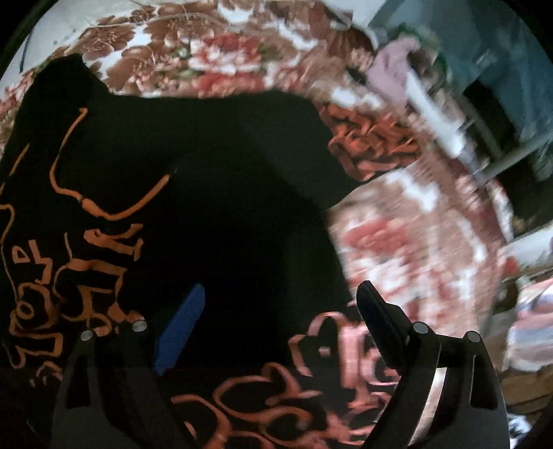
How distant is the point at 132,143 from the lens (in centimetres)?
21.0

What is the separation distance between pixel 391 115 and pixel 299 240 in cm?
53.9

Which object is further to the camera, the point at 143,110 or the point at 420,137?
the point at 420,137

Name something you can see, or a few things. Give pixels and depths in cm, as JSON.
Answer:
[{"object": "pale pink cloth", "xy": [390, 68], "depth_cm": 54.0}, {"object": "floral bedspread", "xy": [214, 55], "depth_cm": 34.3}]

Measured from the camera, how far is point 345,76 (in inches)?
19.46

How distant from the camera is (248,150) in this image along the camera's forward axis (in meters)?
0.264

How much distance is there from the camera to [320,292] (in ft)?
0.748

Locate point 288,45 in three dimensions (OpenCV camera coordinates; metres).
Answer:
(0.023, -0.503, 0.427)

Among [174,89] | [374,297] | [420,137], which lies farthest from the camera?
[420,137]

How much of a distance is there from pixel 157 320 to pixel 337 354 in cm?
21.1

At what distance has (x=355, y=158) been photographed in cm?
34.7

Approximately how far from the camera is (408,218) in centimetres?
35.4

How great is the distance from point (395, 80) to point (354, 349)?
82.2 cm

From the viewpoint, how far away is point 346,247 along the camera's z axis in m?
0.279

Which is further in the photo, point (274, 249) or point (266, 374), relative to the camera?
point (274, 249)

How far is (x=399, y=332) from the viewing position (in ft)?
0.215

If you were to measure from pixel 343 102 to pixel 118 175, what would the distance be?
48.4cm

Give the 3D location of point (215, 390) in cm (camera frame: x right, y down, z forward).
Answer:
(-6.3, 16.0, 15.3)
